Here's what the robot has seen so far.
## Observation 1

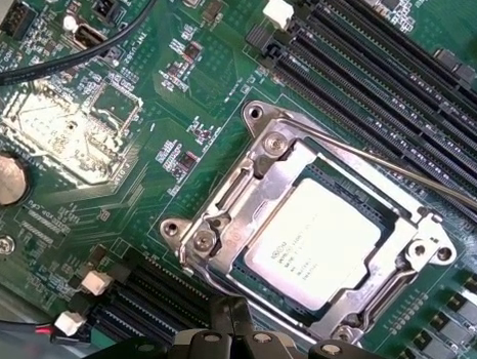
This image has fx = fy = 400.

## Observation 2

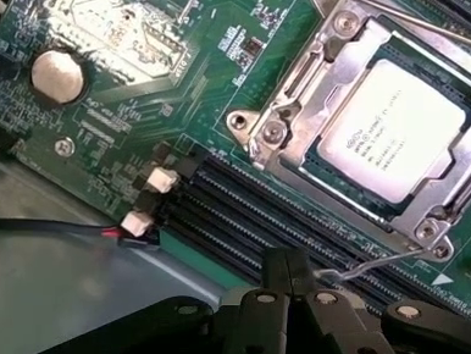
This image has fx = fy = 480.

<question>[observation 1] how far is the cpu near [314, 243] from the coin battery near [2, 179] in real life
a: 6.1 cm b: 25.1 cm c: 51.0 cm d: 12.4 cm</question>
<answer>d</answer>
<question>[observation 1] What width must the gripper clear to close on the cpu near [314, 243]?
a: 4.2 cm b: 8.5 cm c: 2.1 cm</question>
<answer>a</answer>
